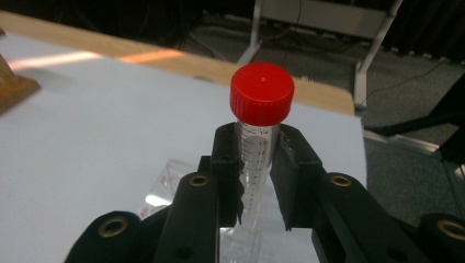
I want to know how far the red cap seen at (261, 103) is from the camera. 6.0 centimetres.
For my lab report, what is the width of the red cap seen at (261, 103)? 1.6 centimetres.
